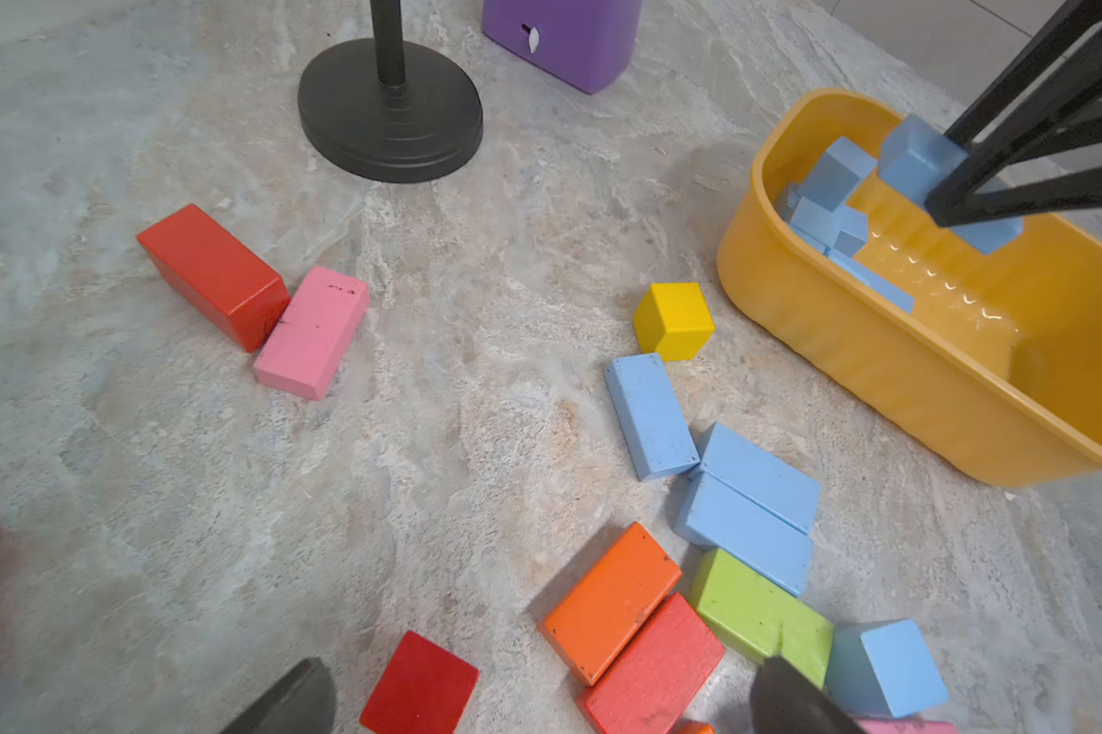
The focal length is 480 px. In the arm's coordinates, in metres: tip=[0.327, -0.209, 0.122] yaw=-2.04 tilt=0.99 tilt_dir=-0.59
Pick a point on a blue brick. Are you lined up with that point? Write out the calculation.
Blue brick: at (659, 437)
Going straight down, the gripper lands at: (499, 676)
Gap right in the picture ≈ 0.070 m
Gap up in the picture ≈ 0.093 m
Picture right, in the arm's axes = (cos(yaw), sin(yaw)) = (cos(-2.04), sin(-2.04)) = (-0.452, -0.892)
Picture up, in the arm's axes = (-sin(yaw), cos(yaw)) = (0.892, -0.452)
Move = gap right × picture right + gap up × picture up = 0.070 × (-0.452, -0.892) + 0.093 × (0.892, -0.452) = (0.051, -0.104) m
New position = tip + move = (0.327, -0.209) + (0.051, -0.104) = (0.378, -0.313) m
Distance to move = √(0.051² + (-0.104)²) = 0.116 m
Lined up (within 0.02 m)? 0.116 ≥ 0.02, so no
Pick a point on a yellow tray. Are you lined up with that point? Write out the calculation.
Yellow tray: at (1027, 371)
Going straight down, the gripper lands at: (499, 676)
Gap right in the picture ≈ 0.329 m
Gap up in the picture ≈ 0.158 m
Picture right, in the arm's axes = (cos(yaw), sin(yaw)) = (cos(-2.04), sin(-2.04)) = (-0.452, -0.892)
Picture up, in the arm's axes = (-sin(yaw), cos(yaw)) = (0.892, -0.452)
Move = gap right × picture right + gap up × picture up = 0.329 × (-0.452, -0.892) + 0.158 × (0.892, -0.452) = (-0.008, -0.365) m
New position = tip + move = (0.327, -0.209) + (-0.008, -0.365) = (0.319, -0.574) m
Distance to move = √((-0.008)² + (-0.365)²) = 0.365 m
Lined up (within 0.02 m)? 0.365 ≥ 0.02, so no
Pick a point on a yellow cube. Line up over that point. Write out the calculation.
Yellow cube: at (673, 320)
Going straight down, the gripper lands at: (499, 676)
Gap right in the picture ≈ 0.078 m
Gap up in the picture ≈ 0.146 m
Picture right, in the arm's axes = (cos(yaw), sin(yaw)) = (cos(-2.04), sin(-2.04)) = (-0.452, -0.892)
Picture up, in the arm's axes = (-sin(yaw), cos(yaw)) = (0.892, -0.452)
Move = gap right × picture right + gap up × picture up = 0.078 × (-0.452, -0.892) + 0.146 × (0.892, -0.452) = (0.095, -0.136) m
New position = tip + move = (0.327, -0.209) + (0.095, -0.136) = (0.422, -0.345) m
Distance to move = √(0.095² + (-0.136)²) = 0.166 m
Lined up before moving (within 0.02 m)? 0.166 ≥ 0.02, so no
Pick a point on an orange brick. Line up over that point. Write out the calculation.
Orange brick: at (605, 607)
Going straight down, the gripper lands at: (499, 676)
Gap right in the picture ≈ 0.040 m
Gap up in the picture ≈ 0.023 m
Picture right, in the arm's axes = (cos(yaw), sin(yaw)) = (cos(-2.04), sin(-2.04)) = (-0.452, -0.892)
Picture up, in the arm's axes = (-sin(yaw), cos(yaw)) = (0.892, -0.452)
Move = gap right × picture right + gap up × picture up = 0.040 × (-0.452, -0.892) + 0.023 × (0.892, -0.452) = (0.002, -0.046) m
New position = tip + move = (0.327, -0.209) + (0.002, -0.046) = (0.329, -0.255) m
Distance to move = √(0.002² + (-0.046)²) = 0.046 m
Lined up before moving (within 0.02 m)? 0.046 ≥ 0.02, so no
